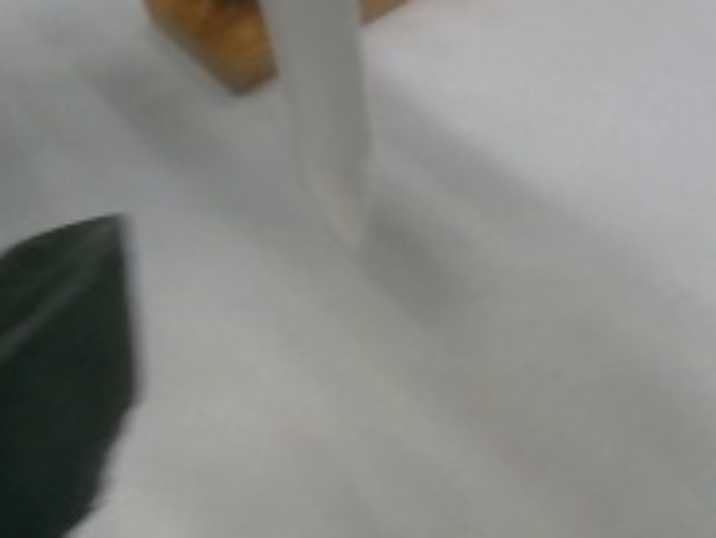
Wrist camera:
Find the depth of the spot at <458, 435>. No need to be exact.

23 cm

Tell me the distance between the spot at <485, 230> and the spot at <628, 234>. No need to be exact.

5 cm

Can you tell me whether the spot at <400, 13> or the spot at <628, 234> is closer to the camera?

the spot at <628, 234>

Determine whether the spot at <226, 176> or the spot at <431, 299> is closer to the camera.

the spot at <431, 299>

Is the spot at <485, 230> in excess of 10 cm from the lens? Return a boolean.

true

Give me the depth of the spot at <447, 319>. No need to be exact.

25 cm

